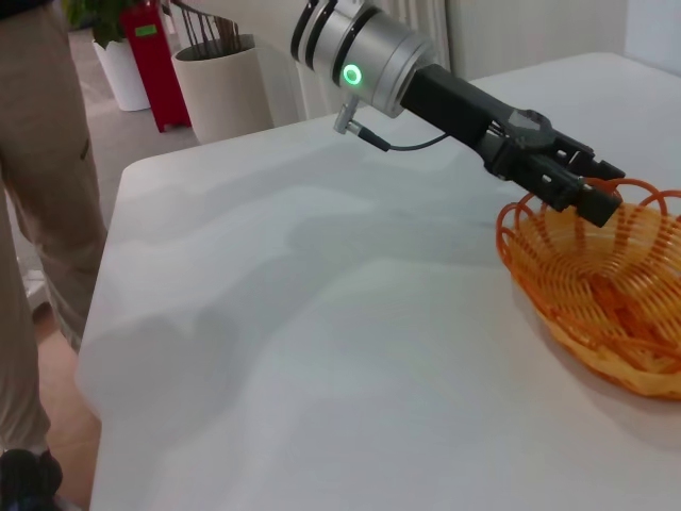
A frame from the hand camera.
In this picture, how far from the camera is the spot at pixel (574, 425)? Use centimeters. 32.0 centimeters
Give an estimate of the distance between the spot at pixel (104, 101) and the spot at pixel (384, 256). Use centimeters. 345.2 centimeters
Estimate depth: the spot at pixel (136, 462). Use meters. 0.349 meters
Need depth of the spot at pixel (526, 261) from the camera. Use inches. 16.0 inches
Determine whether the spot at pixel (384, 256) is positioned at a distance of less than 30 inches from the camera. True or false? true
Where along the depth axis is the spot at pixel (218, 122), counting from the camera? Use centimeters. 218.2 centimeters
